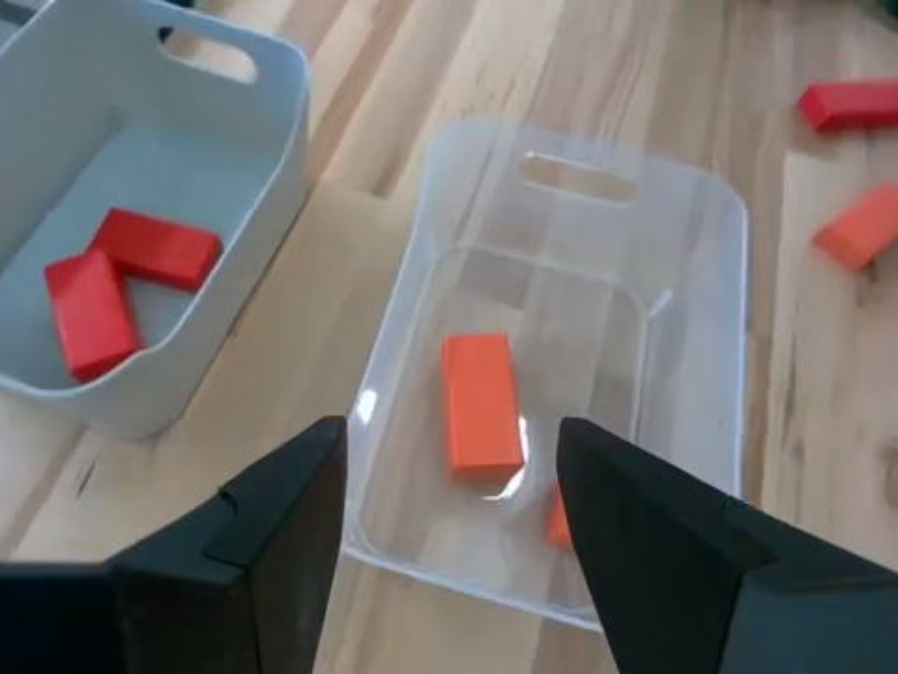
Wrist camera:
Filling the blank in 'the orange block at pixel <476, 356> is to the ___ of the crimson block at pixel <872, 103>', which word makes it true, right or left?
Left
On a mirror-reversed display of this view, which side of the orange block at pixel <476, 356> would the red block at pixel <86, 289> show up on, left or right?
Right
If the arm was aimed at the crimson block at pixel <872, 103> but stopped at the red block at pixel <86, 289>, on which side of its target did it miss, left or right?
Left
